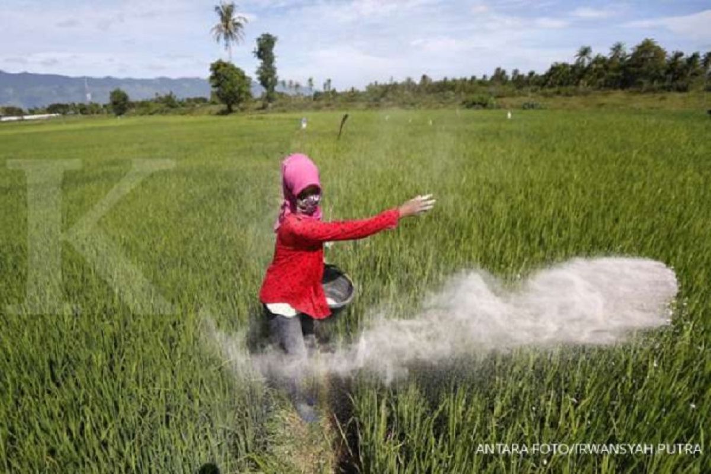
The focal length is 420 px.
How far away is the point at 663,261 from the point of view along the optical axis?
267 cm

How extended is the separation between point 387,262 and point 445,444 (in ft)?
5.40

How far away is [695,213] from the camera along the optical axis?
3432mm

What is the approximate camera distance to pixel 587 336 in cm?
207

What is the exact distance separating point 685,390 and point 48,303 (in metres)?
3.26

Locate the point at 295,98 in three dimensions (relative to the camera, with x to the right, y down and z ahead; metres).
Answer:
(-7.30, -17.04, 51.56)

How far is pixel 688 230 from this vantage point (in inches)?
120

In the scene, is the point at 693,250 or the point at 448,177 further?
the point at 448,177

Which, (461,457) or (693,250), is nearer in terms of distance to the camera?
(461,457)

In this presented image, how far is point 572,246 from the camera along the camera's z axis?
9.53ft

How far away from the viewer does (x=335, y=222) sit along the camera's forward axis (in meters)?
1.78

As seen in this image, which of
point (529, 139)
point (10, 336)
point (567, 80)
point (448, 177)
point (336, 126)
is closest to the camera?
point (10, 336)

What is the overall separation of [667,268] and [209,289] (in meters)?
2.86

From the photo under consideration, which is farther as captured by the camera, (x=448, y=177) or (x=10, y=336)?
(x=448, y=177)

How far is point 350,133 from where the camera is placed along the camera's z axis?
1320 centimetres

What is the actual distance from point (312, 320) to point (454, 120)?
1728 centimetres

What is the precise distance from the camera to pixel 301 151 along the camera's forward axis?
361 inches

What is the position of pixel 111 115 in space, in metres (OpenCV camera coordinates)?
(-34.05, -16.92, 58.72)

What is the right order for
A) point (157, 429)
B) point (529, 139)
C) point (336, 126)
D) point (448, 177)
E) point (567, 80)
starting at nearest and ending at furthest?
1. point (157, 429)
2. point (448, 177)
3. point (529, 139)
4. point (336, 126)
5. point (567, 80)

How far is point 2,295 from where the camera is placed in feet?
9.23

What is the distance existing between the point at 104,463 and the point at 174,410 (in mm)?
311

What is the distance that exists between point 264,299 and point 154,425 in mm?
690

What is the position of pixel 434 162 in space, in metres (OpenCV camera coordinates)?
(1.31, -1.25, 7.02)
